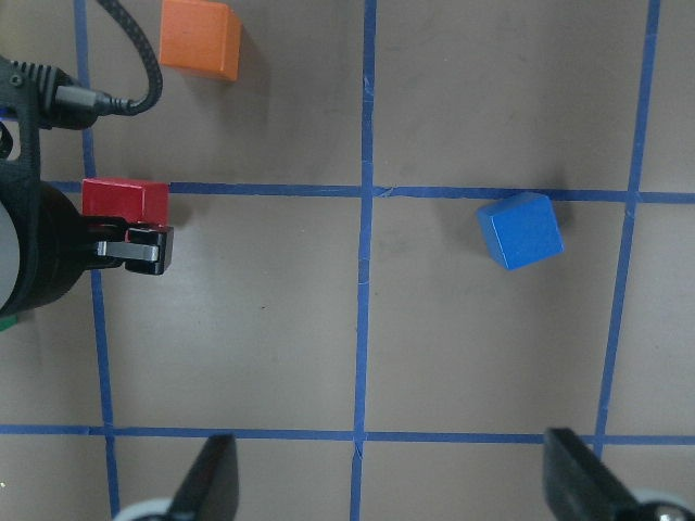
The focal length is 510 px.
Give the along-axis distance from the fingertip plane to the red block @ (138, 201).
About 9.8 in.

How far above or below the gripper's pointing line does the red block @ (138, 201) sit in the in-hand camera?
Up by 3.1 in.

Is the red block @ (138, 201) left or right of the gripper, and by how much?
Left by 7.1 in.

